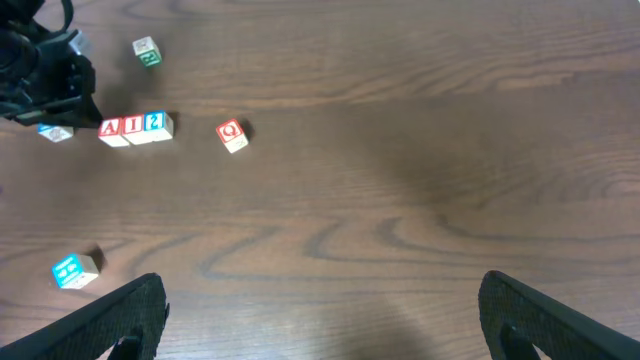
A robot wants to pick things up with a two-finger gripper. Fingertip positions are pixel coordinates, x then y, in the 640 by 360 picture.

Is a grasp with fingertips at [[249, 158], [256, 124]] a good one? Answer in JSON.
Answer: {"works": false, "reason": "slips"}

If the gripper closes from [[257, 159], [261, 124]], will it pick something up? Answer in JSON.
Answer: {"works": false, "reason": "misses"}

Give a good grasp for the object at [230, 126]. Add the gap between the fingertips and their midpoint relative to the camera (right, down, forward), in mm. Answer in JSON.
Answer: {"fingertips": [[219, 147], [250, 130]], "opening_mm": 51, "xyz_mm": [-118, -56, 466]}

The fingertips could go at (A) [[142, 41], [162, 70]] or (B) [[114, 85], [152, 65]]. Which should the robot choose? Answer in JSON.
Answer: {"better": "A", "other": "finger_hits_object"}

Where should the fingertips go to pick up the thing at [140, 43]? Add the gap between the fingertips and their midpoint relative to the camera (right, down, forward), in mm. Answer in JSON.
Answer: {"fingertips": [[136, 61], [166, 49]], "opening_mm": 52, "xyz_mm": [-273, -203, 531]}

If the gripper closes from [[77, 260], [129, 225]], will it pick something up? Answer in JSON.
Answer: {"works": false, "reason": "finger_hits_object"}

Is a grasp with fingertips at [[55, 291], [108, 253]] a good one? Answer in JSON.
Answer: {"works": true}

